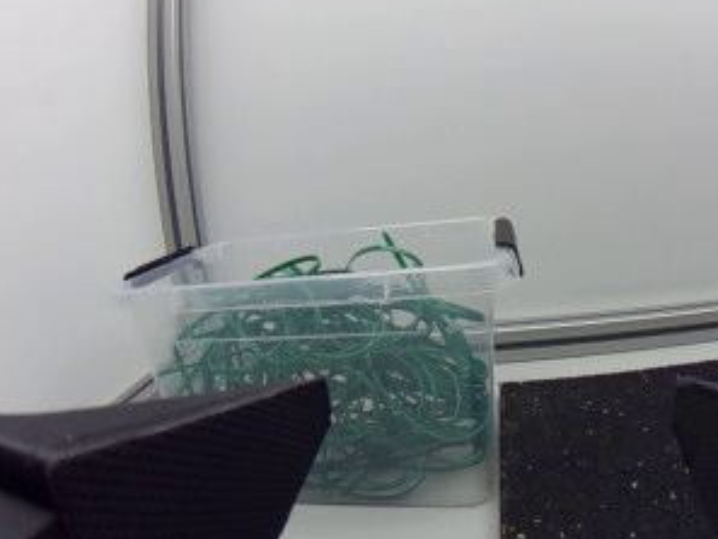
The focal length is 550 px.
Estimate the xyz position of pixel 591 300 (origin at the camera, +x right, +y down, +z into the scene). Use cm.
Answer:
(26.9, 3.8, 59.8)

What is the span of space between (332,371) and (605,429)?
0.222 metres

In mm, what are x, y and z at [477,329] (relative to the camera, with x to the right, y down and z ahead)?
(67, 35, 306)

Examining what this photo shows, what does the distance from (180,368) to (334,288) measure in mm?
143

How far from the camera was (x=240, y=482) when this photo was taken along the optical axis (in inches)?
3.17

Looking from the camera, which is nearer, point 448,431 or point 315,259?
point 448,431

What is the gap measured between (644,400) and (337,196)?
405mm

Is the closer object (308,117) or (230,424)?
(230,424)

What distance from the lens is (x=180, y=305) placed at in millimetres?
344

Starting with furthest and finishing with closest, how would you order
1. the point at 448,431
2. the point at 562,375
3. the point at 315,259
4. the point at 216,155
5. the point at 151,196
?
1. the point at 216,155
2. the point at 151,196
3. the point at 562,375
4. the point at 315,259
5. the point at 448,431

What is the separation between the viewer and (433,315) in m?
0.307

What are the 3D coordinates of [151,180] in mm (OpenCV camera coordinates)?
(-257, -103, 629)

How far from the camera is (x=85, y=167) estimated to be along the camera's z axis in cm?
51.9

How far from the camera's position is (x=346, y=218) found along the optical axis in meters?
0.647

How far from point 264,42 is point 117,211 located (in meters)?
0.263

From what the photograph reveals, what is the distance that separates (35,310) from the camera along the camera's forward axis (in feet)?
1.456

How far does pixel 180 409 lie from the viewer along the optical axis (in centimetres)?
7.5

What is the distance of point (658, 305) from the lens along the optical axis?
1.866ft

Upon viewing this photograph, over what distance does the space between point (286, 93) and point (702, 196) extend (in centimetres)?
50.8

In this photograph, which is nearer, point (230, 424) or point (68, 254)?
point (230, 424)

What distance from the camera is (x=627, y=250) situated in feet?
1.883

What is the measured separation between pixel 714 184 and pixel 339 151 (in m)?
0.443

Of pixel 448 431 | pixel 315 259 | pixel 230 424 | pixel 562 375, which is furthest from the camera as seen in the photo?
pixel 562 375
